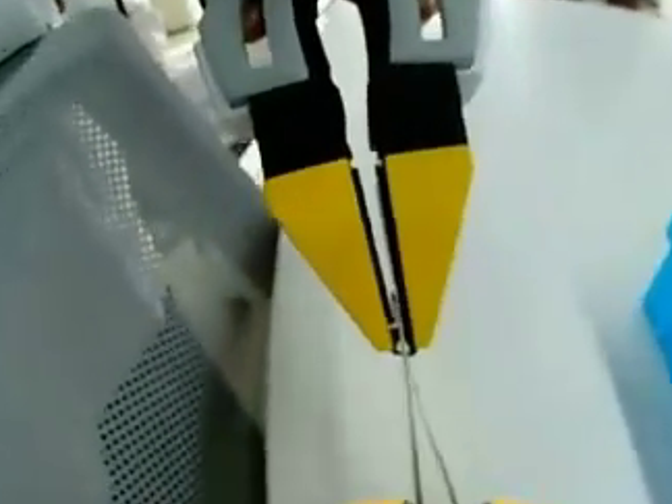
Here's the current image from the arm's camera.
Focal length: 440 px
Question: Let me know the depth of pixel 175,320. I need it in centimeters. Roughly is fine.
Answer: About 21 centimeters.

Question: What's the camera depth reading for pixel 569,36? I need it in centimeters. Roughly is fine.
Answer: 43 centimeters or so.

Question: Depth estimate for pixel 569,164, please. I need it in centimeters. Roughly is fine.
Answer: 25 centimeters from the camera.

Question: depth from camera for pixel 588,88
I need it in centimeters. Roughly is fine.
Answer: Approximately 33 centimeters.

